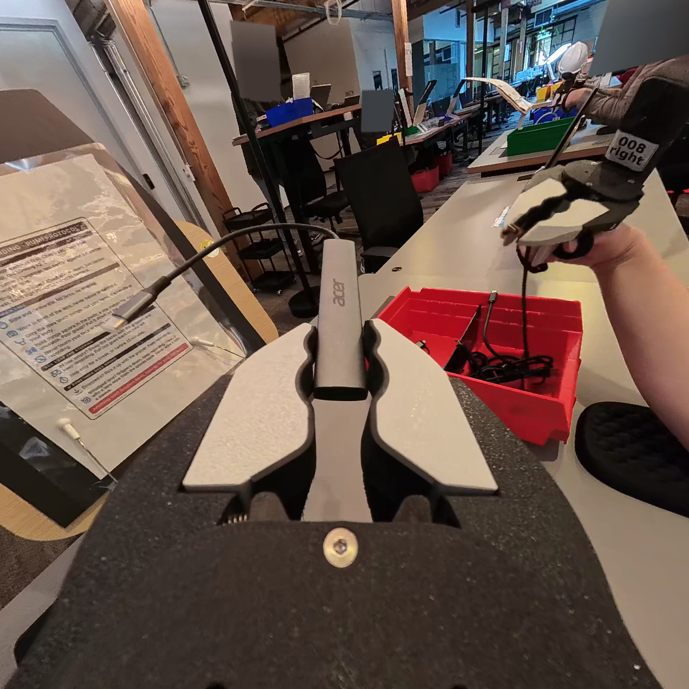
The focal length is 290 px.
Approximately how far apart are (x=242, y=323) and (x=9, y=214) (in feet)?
0.80

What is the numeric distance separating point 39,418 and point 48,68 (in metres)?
4.24

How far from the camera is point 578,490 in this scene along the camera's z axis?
1.080 ft

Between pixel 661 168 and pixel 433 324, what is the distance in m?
1.88

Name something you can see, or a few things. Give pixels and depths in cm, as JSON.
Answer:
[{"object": "red plastic bin", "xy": [522, 395], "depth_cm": 33.1}]

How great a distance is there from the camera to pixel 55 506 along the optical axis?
10.83 inches

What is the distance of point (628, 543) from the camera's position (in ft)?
0.93

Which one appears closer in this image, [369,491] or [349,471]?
[369,491]

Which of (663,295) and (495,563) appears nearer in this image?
(495,563)

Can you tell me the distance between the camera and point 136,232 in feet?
1.12

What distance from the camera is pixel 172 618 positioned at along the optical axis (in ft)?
0.14

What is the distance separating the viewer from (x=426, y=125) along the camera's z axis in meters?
4.36

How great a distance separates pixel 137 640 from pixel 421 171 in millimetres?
5031

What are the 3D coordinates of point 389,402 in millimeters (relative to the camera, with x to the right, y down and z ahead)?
(13, 17, 84)

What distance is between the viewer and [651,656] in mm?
229

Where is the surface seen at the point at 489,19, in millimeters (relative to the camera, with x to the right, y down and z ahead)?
(2443, -5488, 4877)

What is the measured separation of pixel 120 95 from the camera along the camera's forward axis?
3.41 metres

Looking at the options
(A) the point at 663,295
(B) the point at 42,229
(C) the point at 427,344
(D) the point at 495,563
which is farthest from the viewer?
(C) the point at 427,344
